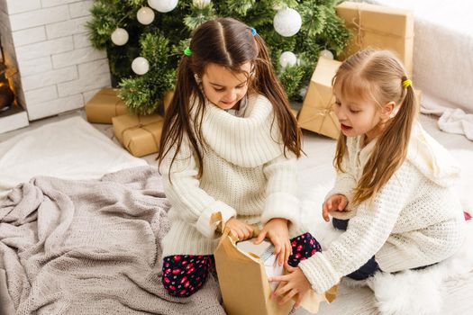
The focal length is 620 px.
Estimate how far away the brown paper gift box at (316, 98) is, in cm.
227.9
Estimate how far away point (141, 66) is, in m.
2.184
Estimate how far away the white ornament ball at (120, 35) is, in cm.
227.1
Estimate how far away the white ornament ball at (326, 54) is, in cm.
243.4
